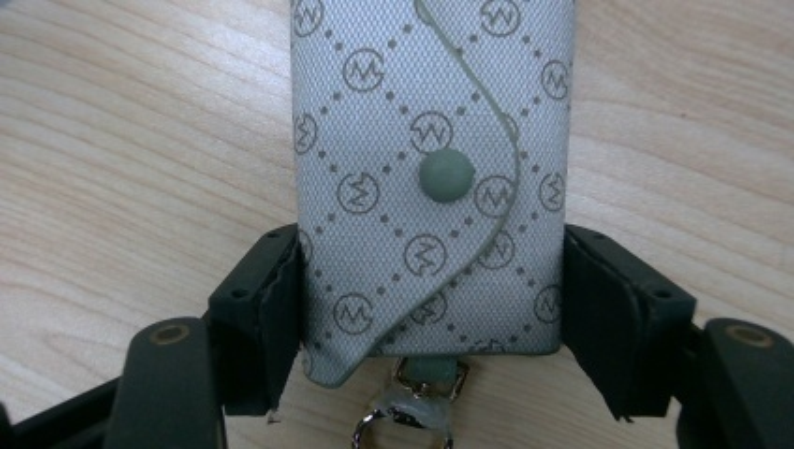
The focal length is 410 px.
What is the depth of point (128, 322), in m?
0.115
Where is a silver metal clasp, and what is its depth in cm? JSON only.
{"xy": [412, 414], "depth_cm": 9.5}
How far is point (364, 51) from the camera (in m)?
0.073
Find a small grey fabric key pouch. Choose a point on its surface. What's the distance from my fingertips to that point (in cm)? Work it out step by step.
Where the fingertips would meet: at (428, 247), depth ≈ 11.2 cm
Small grey fabric key pouch: at (431, 169), depth ≈ 7.3 cm
Ahead = object depth - fingertip depth = 7.3 - 11.2 = -3.9 cm
Right of the fingertips ≈ -0.3 cm
Down from the fingertips ≈ -1.6 cm
Straight-line distance = sqrt(ahead^2 + right^2 + down^2) = sqrt((-3.9)^2 + (-0.3)^2 + (-1.6)^2) = 4.2 cm
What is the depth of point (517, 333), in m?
0.082
